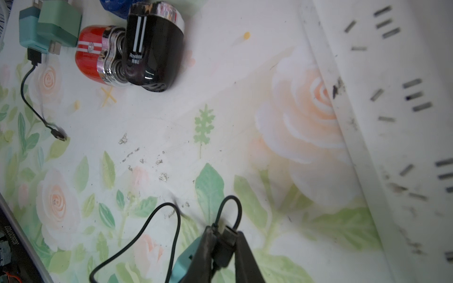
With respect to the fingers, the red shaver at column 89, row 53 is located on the left.
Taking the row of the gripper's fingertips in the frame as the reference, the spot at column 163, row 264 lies below it.
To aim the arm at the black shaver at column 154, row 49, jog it 6.2 cm to the left and 9.8 cm up.
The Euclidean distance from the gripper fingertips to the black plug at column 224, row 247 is 0.6 cm.
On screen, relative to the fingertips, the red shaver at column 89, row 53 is higher.
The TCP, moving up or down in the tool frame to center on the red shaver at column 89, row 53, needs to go 9.6 cm up.
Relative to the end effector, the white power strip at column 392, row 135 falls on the right.
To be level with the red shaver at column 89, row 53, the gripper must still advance 12.6 cm.
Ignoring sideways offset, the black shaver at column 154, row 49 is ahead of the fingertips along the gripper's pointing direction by 10.1 cm.
